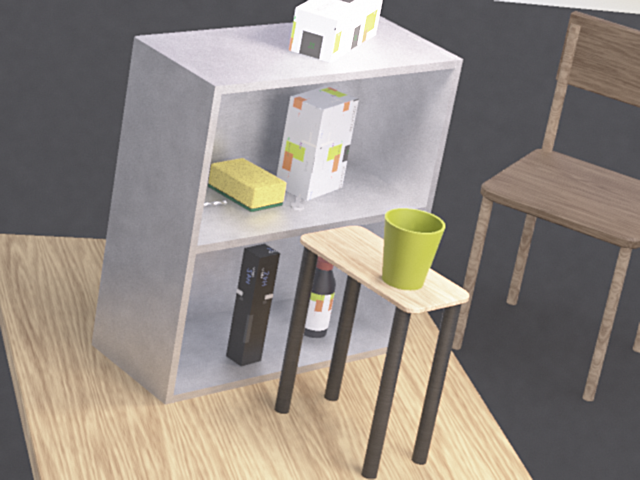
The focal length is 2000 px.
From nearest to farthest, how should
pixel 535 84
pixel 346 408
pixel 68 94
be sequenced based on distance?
pixel 346 408
pixel 68 94
pixel 535 84

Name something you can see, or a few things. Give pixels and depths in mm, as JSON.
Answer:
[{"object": "bottle", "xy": [320, 300], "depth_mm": 3336}]

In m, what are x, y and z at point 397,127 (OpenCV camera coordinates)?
(0.129, -0.187, 3.321)

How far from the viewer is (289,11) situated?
7683 mm

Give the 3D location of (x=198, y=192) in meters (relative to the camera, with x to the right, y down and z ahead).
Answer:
(-0.180, -0.070, 2.953)

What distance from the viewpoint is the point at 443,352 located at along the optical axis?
298.2cm

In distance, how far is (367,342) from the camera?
338.4 centimetres

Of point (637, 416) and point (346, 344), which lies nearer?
point (346, 344)

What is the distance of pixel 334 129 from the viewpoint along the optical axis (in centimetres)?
321.7

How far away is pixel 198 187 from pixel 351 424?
18.61 inches

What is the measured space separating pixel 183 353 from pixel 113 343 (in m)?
0.120

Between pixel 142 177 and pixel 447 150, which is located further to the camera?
pixel 447 150

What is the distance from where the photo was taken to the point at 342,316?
314.2cm

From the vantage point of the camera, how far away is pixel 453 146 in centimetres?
662.7

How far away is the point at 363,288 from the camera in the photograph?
3.444 meters

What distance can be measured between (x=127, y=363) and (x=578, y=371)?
7.550 ft

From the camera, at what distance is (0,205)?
557.4 cm

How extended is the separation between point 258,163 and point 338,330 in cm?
33.5
